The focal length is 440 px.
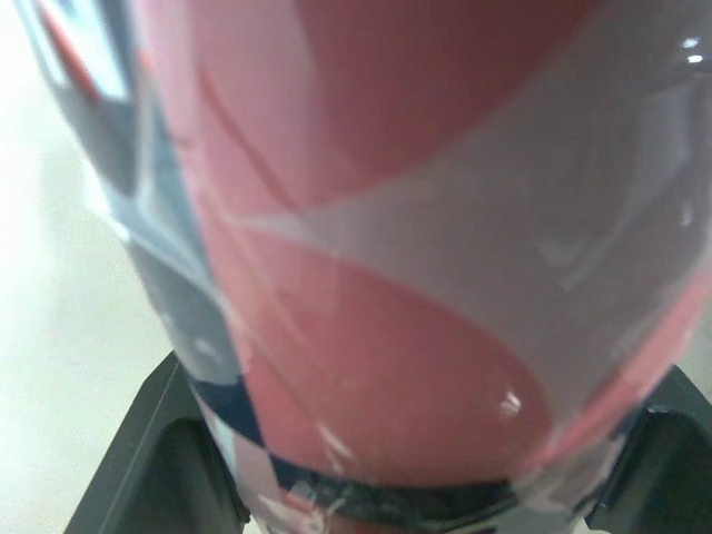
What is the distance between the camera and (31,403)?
135 mm

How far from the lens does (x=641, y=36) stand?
0.070 metres

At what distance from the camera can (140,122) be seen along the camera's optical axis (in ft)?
0.222

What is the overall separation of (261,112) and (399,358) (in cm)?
3.0

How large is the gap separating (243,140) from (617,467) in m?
0.069

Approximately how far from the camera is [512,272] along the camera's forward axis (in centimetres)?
5.1

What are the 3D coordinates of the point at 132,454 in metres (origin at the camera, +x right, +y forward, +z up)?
(-0.030, 0.058, -0.025)

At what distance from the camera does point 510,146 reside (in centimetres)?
5.2

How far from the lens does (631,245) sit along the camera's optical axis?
0.063 m

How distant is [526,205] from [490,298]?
0.014m

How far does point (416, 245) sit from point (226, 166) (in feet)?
0.076

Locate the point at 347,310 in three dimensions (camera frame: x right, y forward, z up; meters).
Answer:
(-0.001, 0.046, -0.005)

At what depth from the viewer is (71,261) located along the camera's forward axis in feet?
0.450

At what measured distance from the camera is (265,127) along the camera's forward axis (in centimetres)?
4.7

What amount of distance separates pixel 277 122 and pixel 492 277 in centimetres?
2.9

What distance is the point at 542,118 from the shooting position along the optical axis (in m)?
0.053

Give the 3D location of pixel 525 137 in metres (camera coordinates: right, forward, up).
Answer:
(0.020, 0.053, 0.016)
